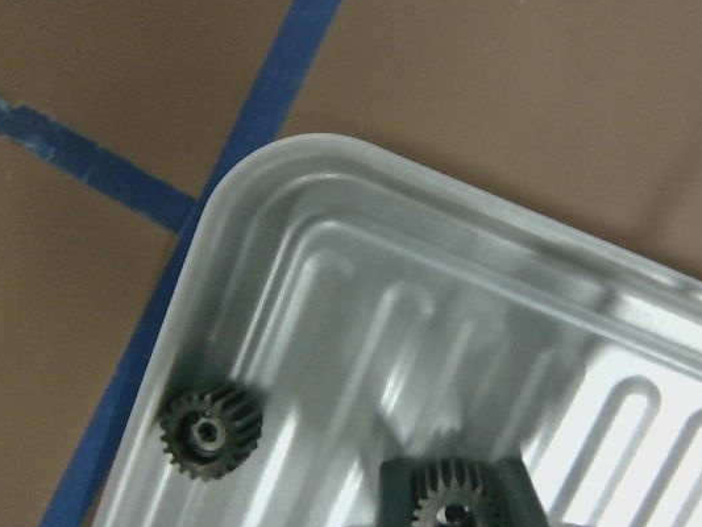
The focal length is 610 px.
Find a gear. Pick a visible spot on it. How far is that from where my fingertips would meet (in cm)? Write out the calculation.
Where the fingertips would meet: at (452, 500), depth ≈ 16.0 cm
Gear: at (212, 424), depth ≈ 14.5 cm
Ahead = object depth − fingertip depth = 14.5 − 16.0 = -1.5 cm
Right of the fingertips ≈ -5.8 cm
Down from the fingertips ≈ -2.3 cm
Distance = √(ahead² + right² + down²) = √((-1.5)² + (-5.8)² + (-2.3)²) = 6.4 cm
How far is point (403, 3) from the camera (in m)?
0.139
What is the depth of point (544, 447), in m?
0.153
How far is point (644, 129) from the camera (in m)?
0.142
